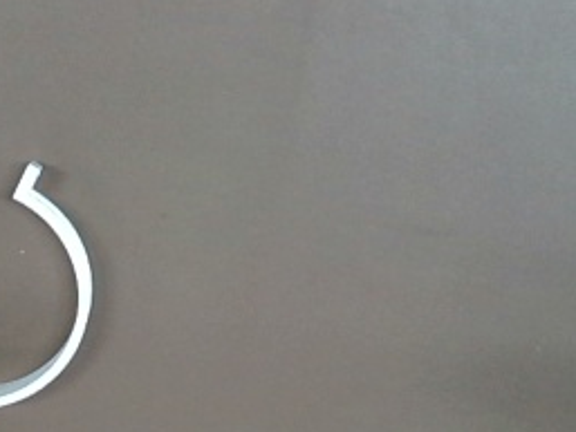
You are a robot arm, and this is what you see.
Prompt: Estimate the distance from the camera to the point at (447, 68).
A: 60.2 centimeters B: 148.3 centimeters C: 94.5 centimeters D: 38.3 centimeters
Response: A

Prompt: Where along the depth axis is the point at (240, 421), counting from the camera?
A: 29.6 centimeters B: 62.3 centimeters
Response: B

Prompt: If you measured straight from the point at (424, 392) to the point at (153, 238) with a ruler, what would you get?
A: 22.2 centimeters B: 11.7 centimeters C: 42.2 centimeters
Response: A

